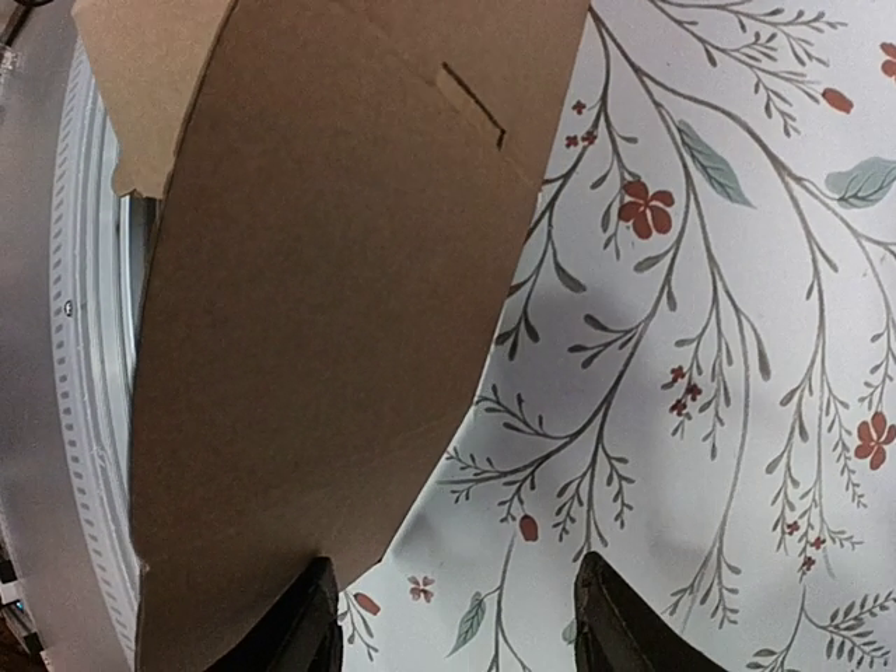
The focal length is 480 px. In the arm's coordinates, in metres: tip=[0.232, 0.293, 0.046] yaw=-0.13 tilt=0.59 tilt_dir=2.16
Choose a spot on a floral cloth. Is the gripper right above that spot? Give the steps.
Floral cloth: pixel (682, 413)
Where the gripper would land: (509, 517)
Gap right in the picture ≈ 0.046 m
Gap up in the picture ≈ 0.031 m
Picture right, in the arm's axes = (cos(yaw), sin(yaw)) = (cos(-0.13), sin(-0.13)) = (0.992, -0.130)
Picture up, in the arm's axes = (-sin(yaw), cos(yaw)) = (0.130, 0.992)
Move = gap right × picture right + gap up × picture up = 0.046 × (0.992, -0.130) + 0.031 × (0.130, 0.992) = (0.050, 0.025) m
Target = tip + move = (0.232, 0.293) + (0.050, 0.025) = (0.282, 0.318) m
Length of the move = √(0.050² + 0.025²) = 0.056 m
Lined up (within 0.02 m)? 0.056 ≥ 0.02, so no
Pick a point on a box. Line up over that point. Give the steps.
Box: pixel (406, 115)
Where the gripper would land: (509, 517)
Gap right in the picture ≈ 0.006 m (measured in the arm's xy plane; from this camera angle, the point appears left of the landing spot)
Gap up in the picture ≈ 0.085 m
Picture right, in the arm's axes = (cos(yaw), sin(yaw)) = (cos(-0.13), sin(-0.13)) = (0.992, -0.130)
Picture up, in the arm's axes = (-sin(yaw), cos(yaw)) = (0.130, 0.992)
Move = gap right × picture right + gap up × picture up = 0.006 × (0.992, -0.130) + 0.085 × (0.130, 0.992) = (0.017, 0.084) m
Target = tip + move = (0.232, 0.293) + (0.017, 0.084) = (0.249, 0.377) m
Length of the move = √(0.017² + 0.084²) = 0.086 m
Lined up to begin with (within 0.02 m)? 0.086 ≥ 0.02, so no
